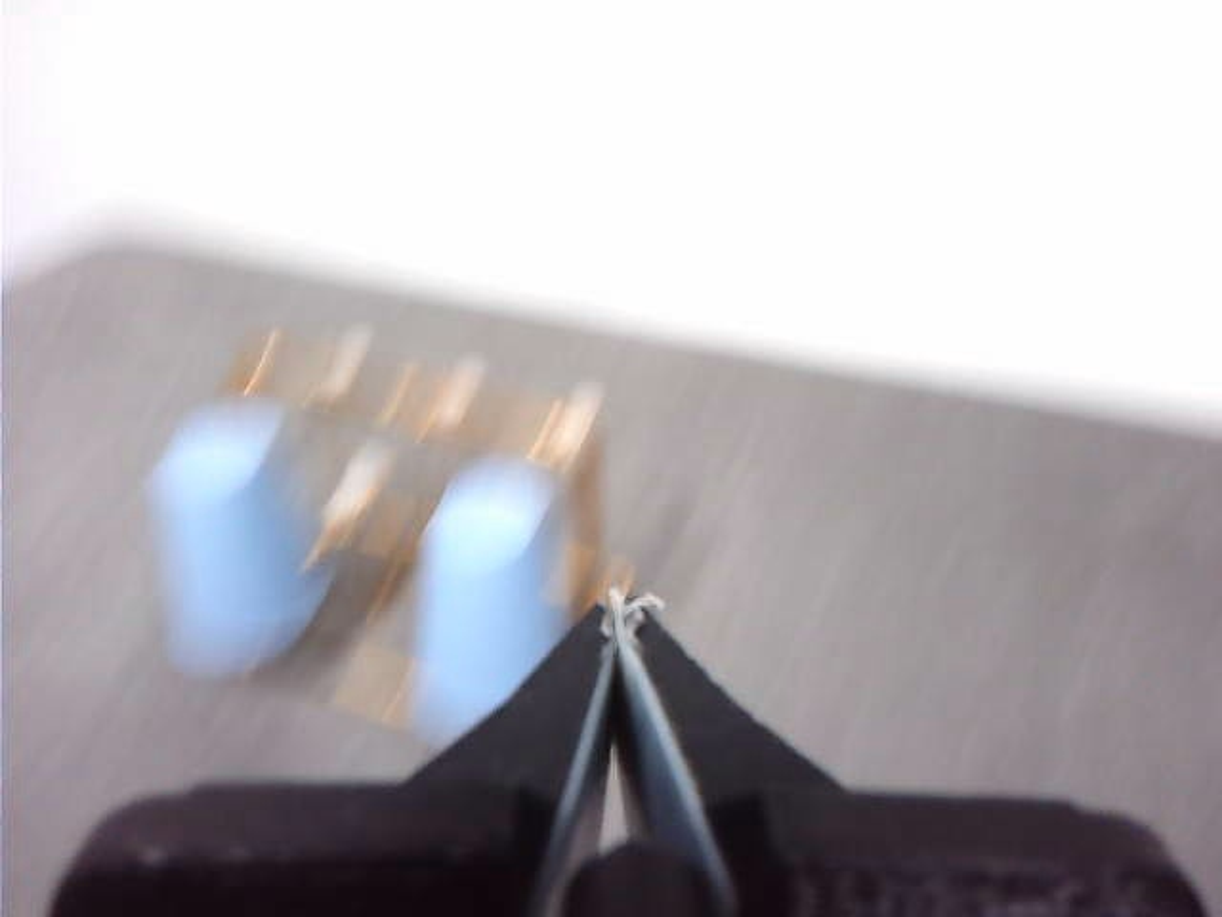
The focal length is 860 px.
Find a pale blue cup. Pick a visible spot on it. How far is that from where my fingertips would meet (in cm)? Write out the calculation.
Where the fingertips would meet: at (625, 621), depth ≈ 13.4 cm
Pale blue cup: at (489, 574), depth ≈ 41.5 cm
Ahead = object depth - fingertip depth = 41.5 - 13.4 = 28.1 cm
Right of the fingertips ≈ -6.6 cm
Down from the fingertips ≈ 3.1 cm
Straight-line distance = √(ahead² + right² + down²) = √(28.1² + (-6.6)² + 3.1²) = 29.0 cm
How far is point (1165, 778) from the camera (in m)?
0.479
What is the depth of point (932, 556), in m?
0.612
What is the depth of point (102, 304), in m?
0.870
